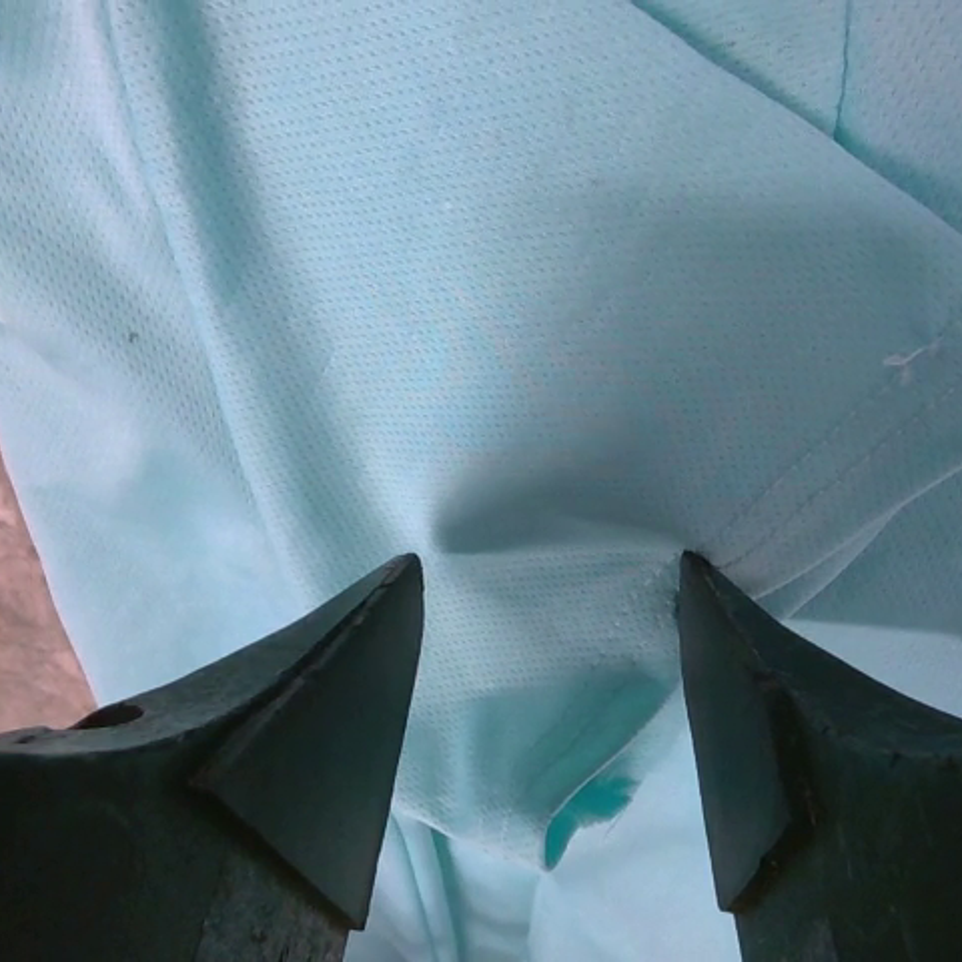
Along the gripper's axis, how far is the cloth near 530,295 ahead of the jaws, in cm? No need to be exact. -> 2 cm
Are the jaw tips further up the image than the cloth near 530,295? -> no
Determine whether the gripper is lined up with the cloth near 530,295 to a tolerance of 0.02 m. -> no
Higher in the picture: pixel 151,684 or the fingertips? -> the fingertips
